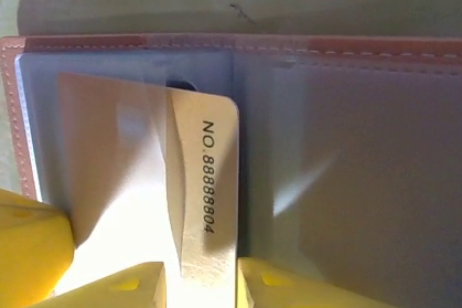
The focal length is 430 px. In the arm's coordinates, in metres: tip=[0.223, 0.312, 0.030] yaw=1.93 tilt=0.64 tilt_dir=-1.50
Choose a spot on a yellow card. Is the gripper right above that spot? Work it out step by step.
Yellow card: at (146, 167)
Where the gripper would land: (214, 268)
Offset right in the picture ≈ -0.017 m
Offset up in the picture ≈ 0.022 m
Picture right, in the arm's axes = (cos(yaw), sin(yaw)) = (cos(1.93), sin(1.93)) = (-0.352, 0.936)
Picture up, in the arm's axes = (-sin(yaw), cos(yaw)) = (-0.936, -0.352)
Move = offset right × picture right + offset up × picture up = -0.017 × (-0.352, 0.936) + 0.022 × (-0.936, -0.352) = (-0.015, -0.024) m
Target = tip + move = (0.223, 0.312) + (-0.015, -0.024) = (0.208, 0.288) m
Length of the move = √((-0.015)² + (-0.024)²) = 0.028 m
Lined up (within 0.02 m)? 0.028 ≥ 0.02, so no
